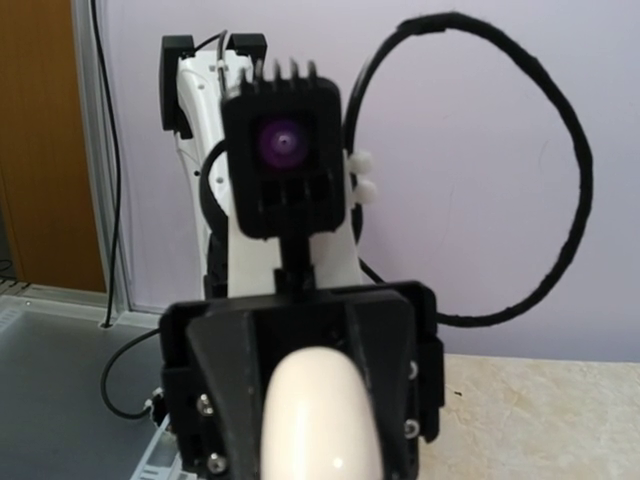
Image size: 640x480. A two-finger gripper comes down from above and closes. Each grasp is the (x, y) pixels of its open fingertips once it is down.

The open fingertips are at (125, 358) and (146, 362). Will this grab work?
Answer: Yes

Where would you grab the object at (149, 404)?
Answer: [[101, 366], [167, 374]]

